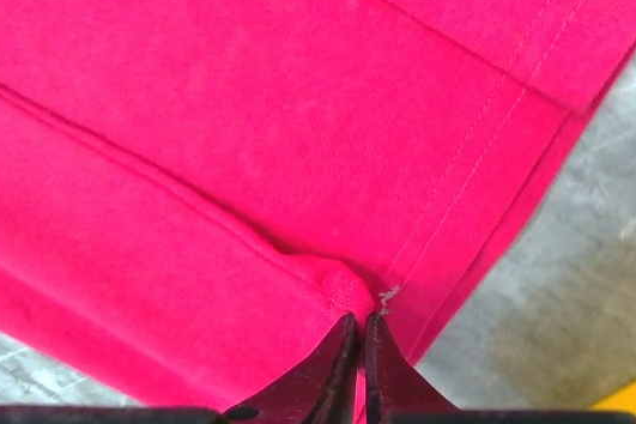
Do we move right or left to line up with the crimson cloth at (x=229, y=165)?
left
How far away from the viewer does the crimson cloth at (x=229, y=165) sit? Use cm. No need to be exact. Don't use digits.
fourteen centimetres
